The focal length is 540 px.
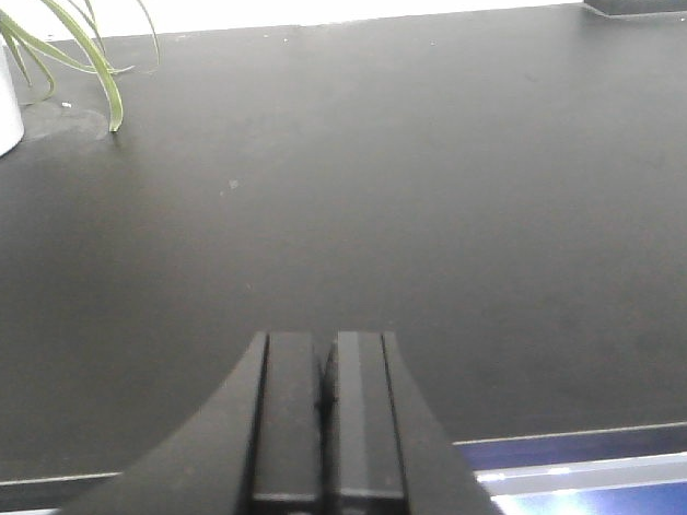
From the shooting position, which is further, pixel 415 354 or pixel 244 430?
pixel 415 354

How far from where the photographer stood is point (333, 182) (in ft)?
1.45

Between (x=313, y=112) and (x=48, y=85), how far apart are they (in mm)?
343

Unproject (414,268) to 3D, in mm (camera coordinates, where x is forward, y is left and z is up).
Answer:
(349, -45, -7)

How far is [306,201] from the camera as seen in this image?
1.380 ft

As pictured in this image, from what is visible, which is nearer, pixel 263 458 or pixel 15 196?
pixel 263 458

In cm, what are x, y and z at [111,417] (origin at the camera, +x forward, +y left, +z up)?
(26.7, 11.4, -7.8)

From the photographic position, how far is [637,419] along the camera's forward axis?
25.5 cm

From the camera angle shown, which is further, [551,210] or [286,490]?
[551,210]

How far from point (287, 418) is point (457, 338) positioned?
0.22 meters

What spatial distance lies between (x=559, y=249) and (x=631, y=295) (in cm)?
5.2

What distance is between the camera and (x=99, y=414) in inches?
10.54

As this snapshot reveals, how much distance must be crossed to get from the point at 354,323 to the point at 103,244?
20.0 centimetres

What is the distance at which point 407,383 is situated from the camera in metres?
0.10

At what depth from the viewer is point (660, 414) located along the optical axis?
25.6 centimetres

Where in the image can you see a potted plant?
(57, 50)

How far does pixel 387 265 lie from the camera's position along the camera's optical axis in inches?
13.87

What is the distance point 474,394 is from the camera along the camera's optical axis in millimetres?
269
